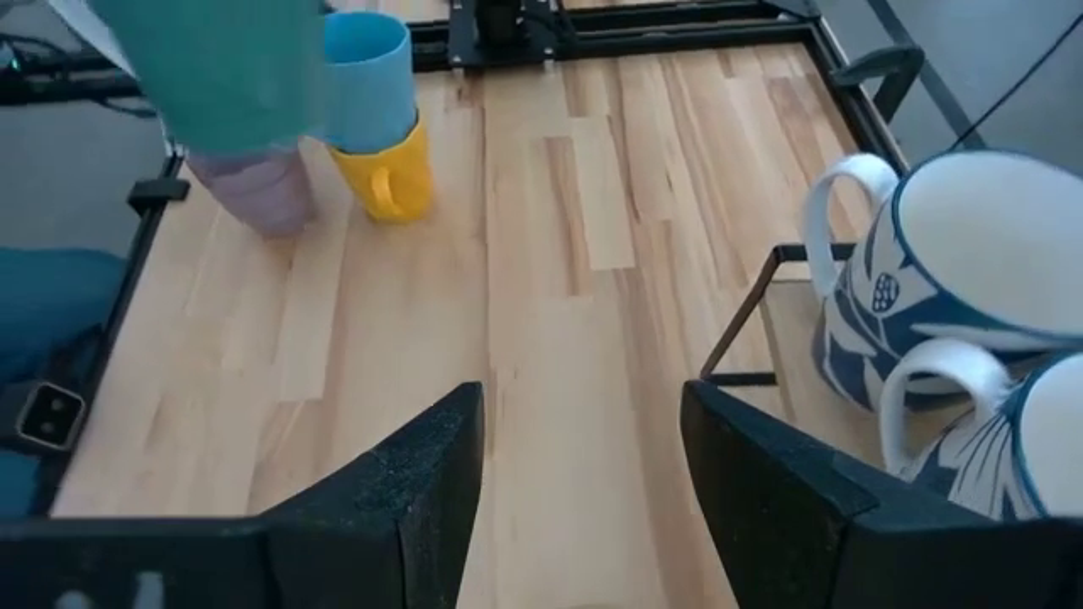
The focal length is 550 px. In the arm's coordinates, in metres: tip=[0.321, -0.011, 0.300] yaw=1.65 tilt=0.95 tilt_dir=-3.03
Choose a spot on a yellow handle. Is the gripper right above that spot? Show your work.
Yellow handle: at (390, 210)
Spot straight below the gripper: (571, 589)
Gap right in the picture: about -0.155 m
Gap up in the picture: about 0.307 m
Picture right, in the arm's axes = (cos(yaw), sin(yaw)) = (cos(1.65), sin(1.65)) = (-0.079, 0.997)
Picture up, in the arm's axes = (-sin(yaw), cos(yaw)) = (-0.997, -0.079)
Move = gap right * picture right + gap up * picture up = -0.155 * (-0.079, 0.997) + 0.307 * (-0.997, -0.079) = (-0.294, -0.179) m
Target = tip + move = (0.321, -0.011) + (-0.294, -0.179) = (0.027, -0.190) m
Length of the move = sqrt((-0.294)^2 + (-0.179)^2) = 0.344 m
Lined up (within 0.02 m)? 0.344 >= 0.02, so no
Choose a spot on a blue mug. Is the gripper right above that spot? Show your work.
Blue mug: at (369, 115)
Spot straight below the gripper: (571, 589)
Gap right in the picture: about -0.148 m
Gap up in the picture: about 0.320 m
Picture right, in the arm's axes = (cos(yaw), sin(yaw)) = (cos(1.65), sin(1.65)) = (-0.079, 0.997)
Picture up, in the arm's axes = (-sin(yaw), cos(yaw)) = (-0.997, -0.079)
Move = gap right * picture right + gap up * picture up = -0.148 * (-0.079, 0.997) + 0.320 * (-0.997, -0.079) = (-0.307, -0.173) m
Target = tip + move = (0.321, -0.011) + (-0.307, -0.173) = (0.014, -0.184) m
Length of the move = sqrt((-0.307)^2 + (-0.173)^2) = 0.352 m
Lined up (within 0.02 m)? 0.352 >= 0.02, so no
